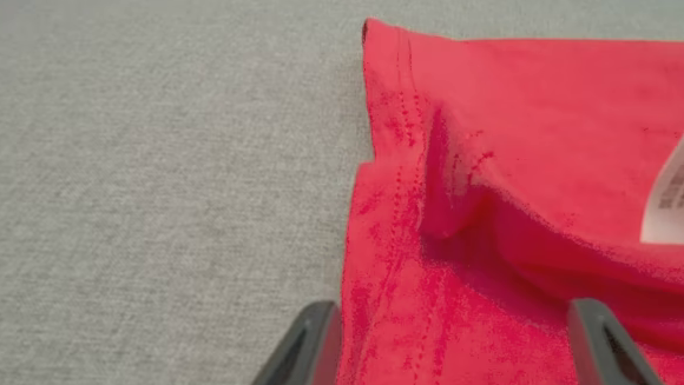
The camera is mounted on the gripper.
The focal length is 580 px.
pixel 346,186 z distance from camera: 19.2 cm
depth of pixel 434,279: 14.7 cm
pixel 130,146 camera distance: 22.6 cm
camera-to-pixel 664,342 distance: 12.2 cm
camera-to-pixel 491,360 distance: 12.9 cm
